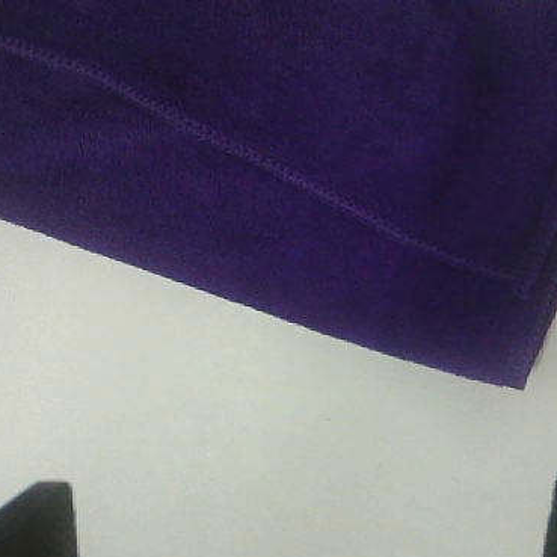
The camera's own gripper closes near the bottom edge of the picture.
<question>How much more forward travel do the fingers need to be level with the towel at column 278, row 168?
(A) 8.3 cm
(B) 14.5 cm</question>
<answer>B</answer>
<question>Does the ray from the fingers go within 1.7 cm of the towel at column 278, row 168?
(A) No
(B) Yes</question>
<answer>A</answer>
